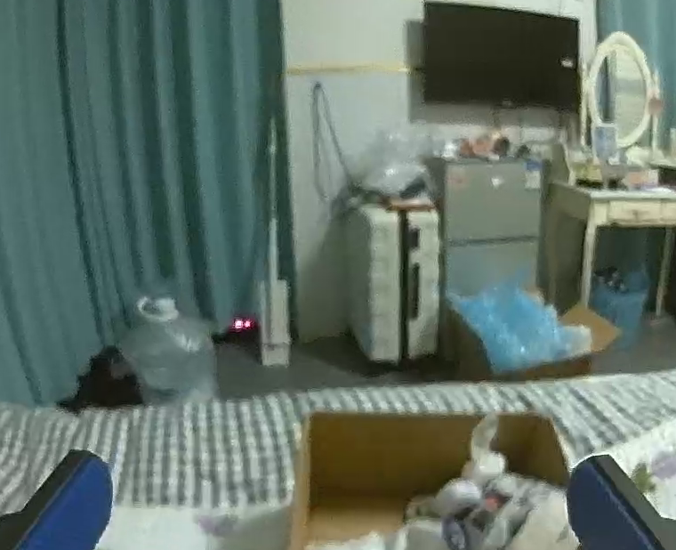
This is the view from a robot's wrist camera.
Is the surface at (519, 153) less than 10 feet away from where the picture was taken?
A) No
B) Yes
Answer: B
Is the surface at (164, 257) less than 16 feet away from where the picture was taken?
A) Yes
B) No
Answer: A
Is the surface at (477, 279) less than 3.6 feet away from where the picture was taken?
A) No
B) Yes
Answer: A
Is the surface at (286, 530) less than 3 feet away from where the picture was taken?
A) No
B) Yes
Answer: B
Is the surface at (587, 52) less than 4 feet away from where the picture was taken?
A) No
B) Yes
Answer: A
